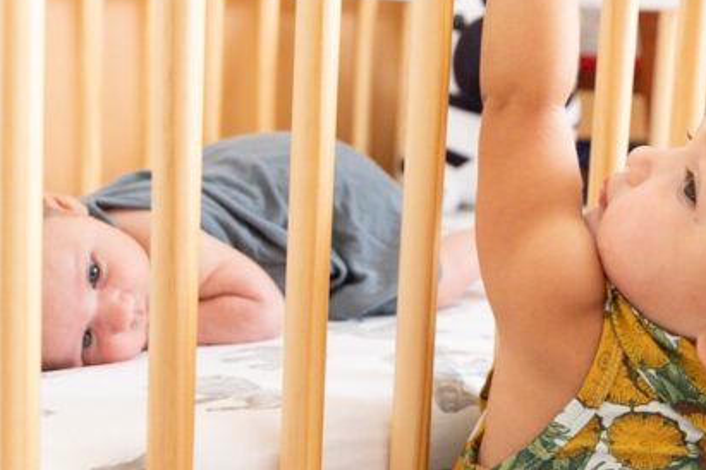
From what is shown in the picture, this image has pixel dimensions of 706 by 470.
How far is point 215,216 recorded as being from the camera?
1.12 meters

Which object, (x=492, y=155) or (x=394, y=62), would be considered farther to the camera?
(x=394, y=62)

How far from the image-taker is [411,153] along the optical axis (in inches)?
27.6

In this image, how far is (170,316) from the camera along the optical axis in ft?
1.98

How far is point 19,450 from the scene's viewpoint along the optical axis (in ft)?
1.83

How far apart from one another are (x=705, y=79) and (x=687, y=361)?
0.24m

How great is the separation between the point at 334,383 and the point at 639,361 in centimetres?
22

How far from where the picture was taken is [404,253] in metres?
0.72

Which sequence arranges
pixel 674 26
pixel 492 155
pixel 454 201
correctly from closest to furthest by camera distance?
pixel 492 155 → pixel 674 26 → pixel 454 201

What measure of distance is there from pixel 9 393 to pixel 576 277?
0.95ft

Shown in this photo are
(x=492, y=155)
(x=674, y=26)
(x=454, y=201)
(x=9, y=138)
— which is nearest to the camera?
(x=9, y=138)

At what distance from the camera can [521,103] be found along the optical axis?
69 centimetres

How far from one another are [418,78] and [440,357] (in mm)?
288

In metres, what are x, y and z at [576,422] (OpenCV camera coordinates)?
(0.12, 0.10, 0.71)

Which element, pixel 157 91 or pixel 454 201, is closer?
pixel 157 91

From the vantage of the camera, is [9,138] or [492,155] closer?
[9,138]

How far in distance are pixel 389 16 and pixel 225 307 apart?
0.92 m

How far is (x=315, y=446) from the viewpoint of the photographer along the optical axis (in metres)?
0.68

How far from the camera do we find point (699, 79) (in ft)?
2.78

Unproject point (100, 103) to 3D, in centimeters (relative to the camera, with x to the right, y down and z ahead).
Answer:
(-27, -14, 151)

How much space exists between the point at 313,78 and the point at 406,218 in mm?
111

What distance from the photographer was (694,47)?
0.84m

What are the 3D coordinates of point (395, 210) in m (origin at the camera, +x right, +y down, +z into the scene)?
(0.04, -0.02, 1.17)
